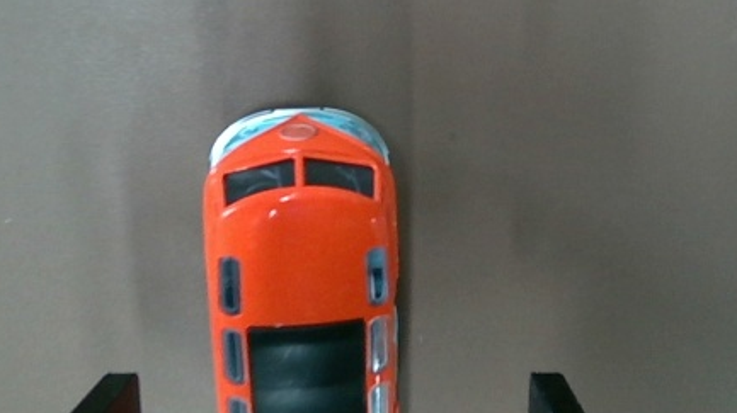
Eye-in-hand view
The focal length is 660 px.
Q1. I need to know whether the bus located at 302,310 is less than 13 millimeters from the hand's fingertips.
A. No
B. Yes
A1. A

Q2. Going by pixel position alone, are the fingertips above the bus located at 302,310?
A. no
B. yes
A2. A

